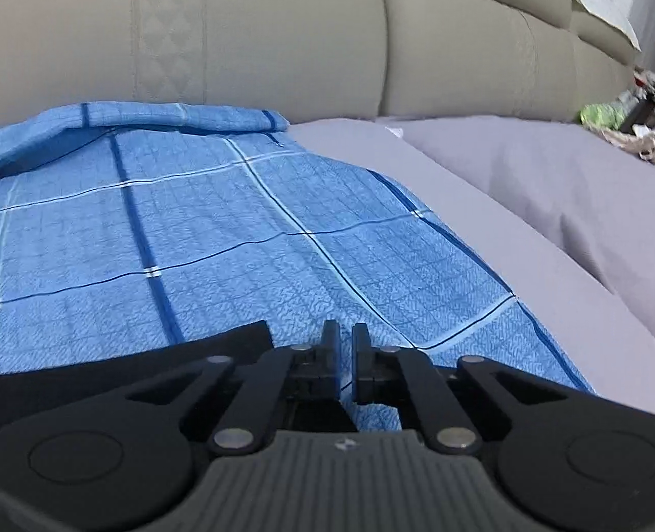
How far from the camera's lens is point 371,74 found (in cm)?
52.1

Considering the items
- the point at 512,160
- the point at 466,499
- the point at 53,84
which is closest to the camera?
the point at 466,499

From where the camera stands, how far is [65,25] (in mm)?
279

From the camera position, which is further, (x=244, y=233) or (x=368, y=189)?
(x=368, y=189)

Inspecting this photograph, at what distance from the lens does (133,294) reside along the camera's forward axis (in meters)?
0.188

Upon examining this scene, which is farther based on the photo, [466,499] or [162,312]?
[162,312]

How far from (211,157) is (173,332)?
18.9cm

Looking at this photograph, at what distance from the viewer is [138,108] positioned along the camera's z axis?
1.056ft

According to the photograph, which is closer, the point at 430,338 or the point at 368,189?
the point at 430,338

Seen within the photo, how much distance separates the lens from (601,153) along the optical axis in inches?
23.03

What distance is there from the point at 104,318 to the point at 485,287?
0.767 ft

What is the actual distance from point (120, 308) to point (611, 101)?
1.359m

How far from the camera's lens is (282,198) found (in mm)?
282

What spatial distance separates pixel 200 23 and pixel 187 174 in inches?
8.39

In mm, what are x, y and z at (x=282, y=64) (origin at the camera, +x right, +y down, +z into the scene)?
(-59, -251, 431)

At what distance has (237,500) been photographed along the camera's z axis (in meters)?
0.045

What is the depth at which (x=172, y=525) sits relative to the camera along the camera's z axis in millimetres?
38

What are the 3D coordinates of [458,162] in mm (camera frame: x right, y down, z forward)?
(175, -137, 480)

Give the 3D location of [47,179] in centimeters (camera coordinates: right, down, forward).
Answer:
(-24.4, -6.9, 26.1)

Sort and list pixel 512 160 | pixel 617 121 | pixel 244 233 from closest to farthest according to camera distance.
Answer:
pixel 244 233
pixel 512 160
pixel 617 121

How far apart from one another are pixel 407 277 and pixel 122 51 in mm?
371

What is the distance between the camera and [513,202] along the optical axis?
1.366 feet

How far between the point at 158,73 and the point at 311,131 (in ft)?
0.648
